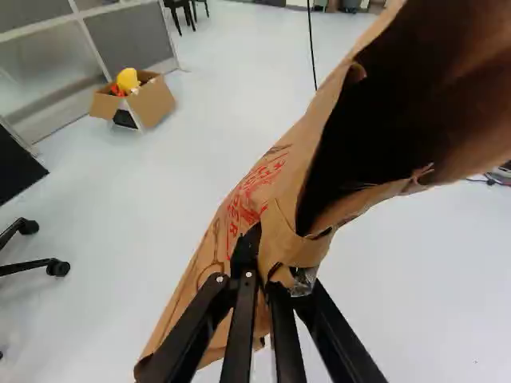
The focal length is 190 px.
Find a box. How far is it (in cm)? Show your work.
Pixel: (139, 111)
Opposite edges: (101, 118), (168, 88)
Apparent size = √((168 − 101)² + (118 − 88)²) = 73 px
Physical size ≈ 57.5 cm
Distance = focal length × physical size ÷ apparent size = 190 × 57.5 ÷ 73 = 149.7 cm
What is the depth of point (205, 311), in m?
0.104
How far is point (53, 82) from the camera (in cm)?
142.3
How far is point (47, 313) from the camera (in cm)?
79.2
